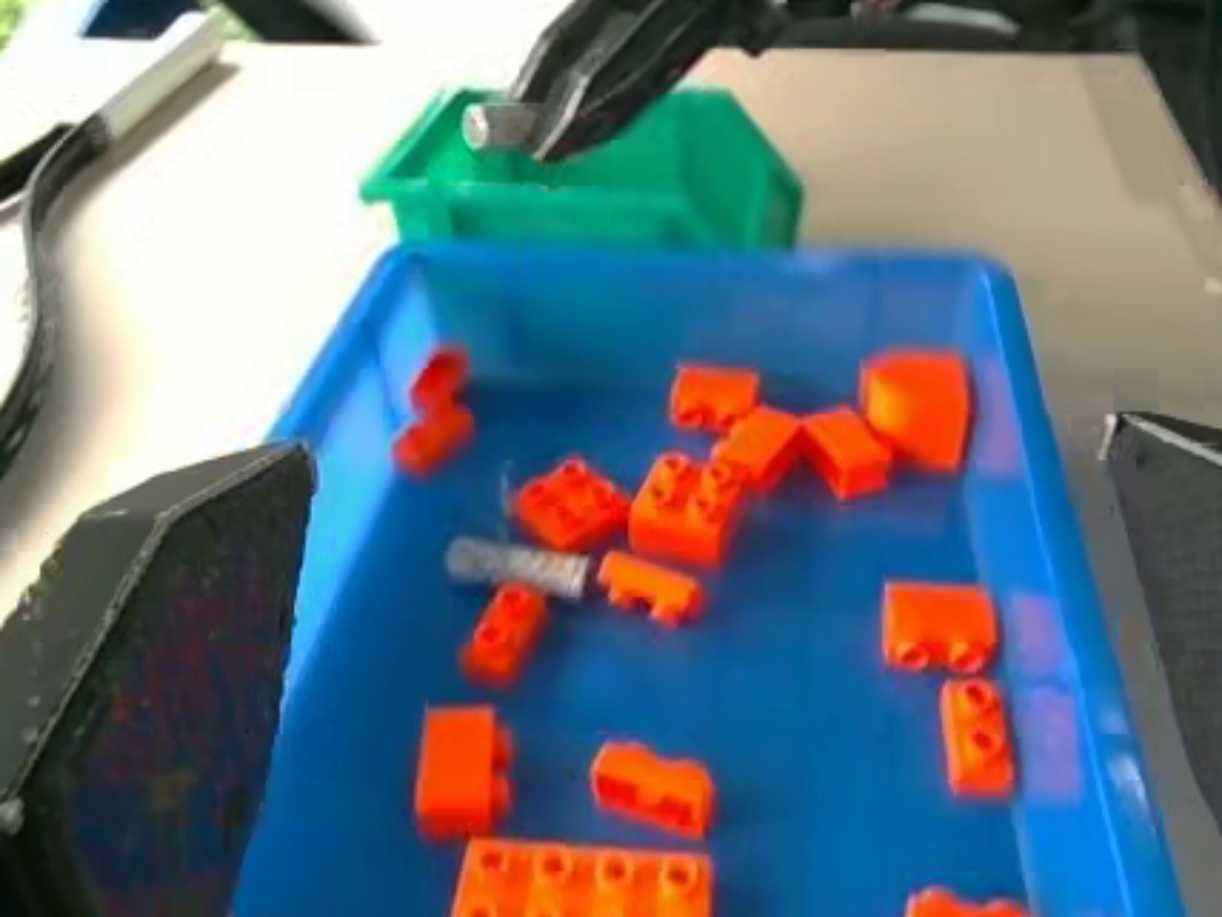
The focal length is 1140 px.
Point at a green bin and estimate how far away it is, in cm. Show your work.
Pixel: (720, 192)
Opposite edges: (381, 161), (792, 171)
Size in the image = √((792 - 381)² + (171 - 161)²) = 411 px
True size ≈ 17.1 cm
Depth = focal length · true size / size in the image = 1140 · 17.1 / 411 = 47.4 cm
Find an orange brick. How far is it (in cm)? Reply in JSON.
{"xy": [543, 912], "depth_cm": 25.1}
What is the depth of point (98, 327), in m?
0.490
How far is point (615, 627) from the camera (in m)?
0.331
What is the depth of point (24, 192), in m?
0.551
